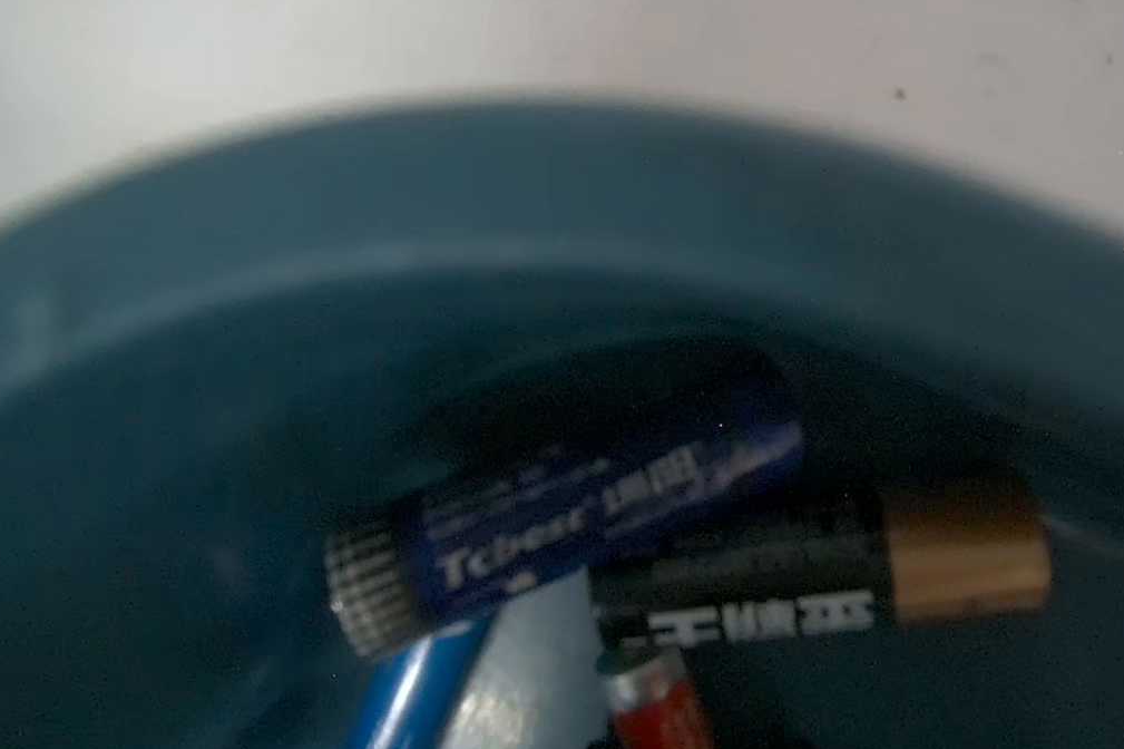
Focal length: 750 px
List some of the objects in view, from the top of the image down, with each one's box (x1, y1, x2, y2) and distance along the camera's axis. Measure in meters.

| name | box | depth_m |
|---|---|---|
| dark blue tube | [324, 372, 804, 658] | 0.074 |
| black and copper battery | [590, 476, 1052, 651] | 0.077 |

